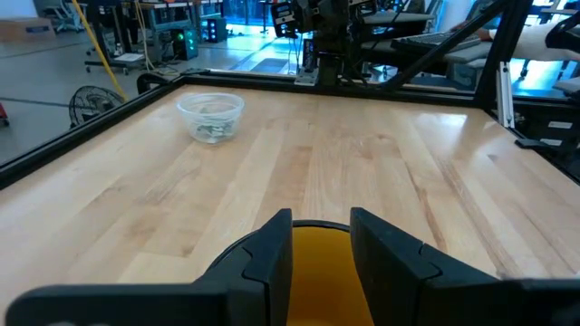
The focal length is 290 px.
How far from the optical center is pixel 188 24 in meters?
4.075

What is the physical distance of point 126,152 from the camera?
0.430m

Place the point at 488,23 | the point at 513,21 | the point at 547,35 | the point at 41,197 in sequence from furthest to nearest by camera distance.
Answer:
the point at 547,35 → the point at 488,23 → the point at 513,21 → the point at 41,197

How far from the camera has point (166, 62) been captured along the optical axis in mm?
4024

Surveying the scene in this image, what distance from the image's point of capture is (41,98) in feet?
9.316

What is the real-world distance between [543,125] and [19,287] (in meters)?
0.937

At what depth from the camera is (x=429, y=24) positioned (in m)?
1.347

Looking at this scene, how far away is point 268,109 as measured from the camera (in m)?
0.615

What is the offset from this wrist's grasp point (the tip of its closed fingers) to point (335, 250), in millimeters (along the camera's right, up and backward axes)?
(15, -31, -64)

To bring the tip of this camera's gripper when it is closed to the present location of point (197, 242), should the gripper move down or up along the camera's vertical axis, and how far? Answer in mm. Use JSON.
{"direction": "down", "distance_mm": 55}

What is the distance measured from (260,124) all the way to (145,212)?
0.905ft

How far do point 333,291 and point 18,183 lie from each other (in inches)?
15.71

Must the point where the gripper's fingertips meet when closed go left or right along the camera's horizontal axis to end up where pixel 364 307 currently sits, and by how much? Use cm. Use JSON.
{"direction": "right", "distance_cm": 3.5}

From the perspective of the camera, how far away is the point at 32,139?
7.256 feet

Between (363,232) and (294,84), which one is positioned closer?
(363,232)

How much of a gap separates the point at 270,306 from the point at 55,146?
1.576ft

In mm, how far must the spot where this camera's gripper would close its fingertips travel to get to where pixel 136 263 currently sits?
223

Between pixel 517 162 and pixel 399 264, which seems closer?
pixel 399 264

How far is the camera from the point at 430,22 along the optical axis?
136.1 centimetres

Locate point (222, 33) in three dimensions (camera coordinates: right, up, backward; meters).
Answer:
(-1.078, 2.038, -4.495)

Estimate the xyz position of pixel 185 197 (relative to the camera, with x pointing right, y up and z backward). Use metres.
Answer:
(-0.126, -0.037, -0.343)

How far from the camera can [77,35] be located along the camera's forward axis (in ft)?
17.020

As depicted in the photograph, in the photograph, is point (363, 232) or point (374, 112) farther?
point (374, 112)

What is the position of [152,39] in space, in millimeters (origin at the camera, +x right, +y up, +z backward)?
(-1856, 1685, -3863)

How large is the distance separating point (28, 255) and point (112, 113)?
320 millimetres

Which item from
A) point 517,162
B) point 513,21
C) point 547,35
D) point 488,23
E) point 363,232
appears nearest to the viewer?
point 363,232

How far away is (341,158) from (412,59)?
0.674 metres
